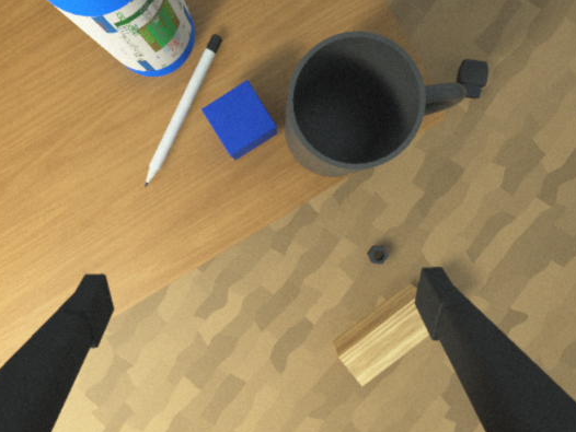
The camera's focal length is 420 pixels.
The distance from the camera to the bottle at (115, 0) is 194 millimetres.
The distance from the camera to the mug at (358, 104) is 309 millimetres.
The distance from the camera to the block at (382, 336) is 291 millimetres.
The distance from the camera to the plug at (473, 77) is 308 millimetres.
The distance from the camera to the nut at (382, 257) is 316 millimetres.
